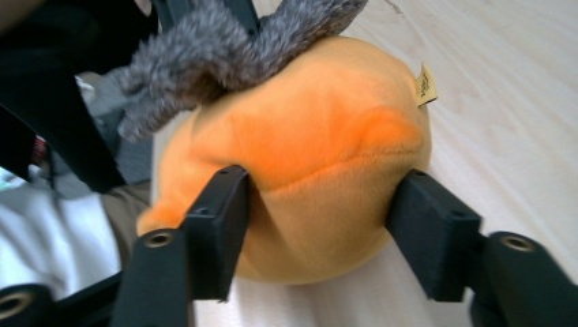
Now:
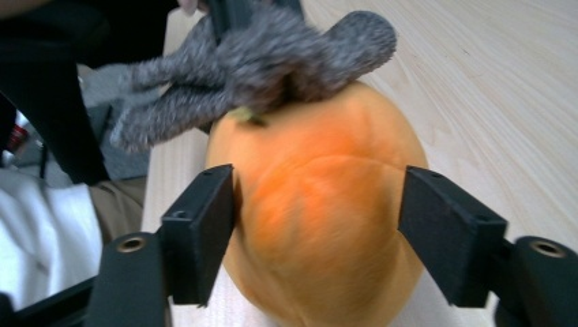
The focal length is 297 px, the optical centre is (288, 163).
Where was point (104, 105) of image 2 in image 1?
[117, 110]
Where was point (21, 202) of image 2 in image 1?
[30, 219]
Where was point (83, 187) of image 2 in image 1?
[95, 196]
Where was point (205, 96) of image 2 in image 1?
moved
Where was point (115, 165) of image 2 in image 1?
[134, 168]
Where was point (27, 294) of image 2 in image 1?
hidden
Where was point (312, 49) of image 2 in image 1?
moved
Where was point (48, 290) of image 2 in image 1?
hidden
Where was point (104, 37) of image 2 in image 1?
[94, 38]
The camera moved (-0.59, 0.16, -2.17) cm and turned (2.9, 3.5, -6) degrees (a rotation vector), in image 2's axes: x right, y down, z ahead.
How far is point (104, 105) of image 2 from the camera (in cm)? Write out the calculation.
In image 1: (117, 110)
Lens distortion: small
Without the rotation = (117, 110) rotated by (-2.9, -3.5, 6) degrees = (100, 105)
Disparity in x = 100 - 104 = -4 px, too small to triangulate
Depth by eye ~ 132.9 cm
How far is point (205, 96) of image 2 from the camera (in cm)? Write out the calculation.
In image 1: it moved, so can't triangulate
Depth by eye ~ 13.7 cm
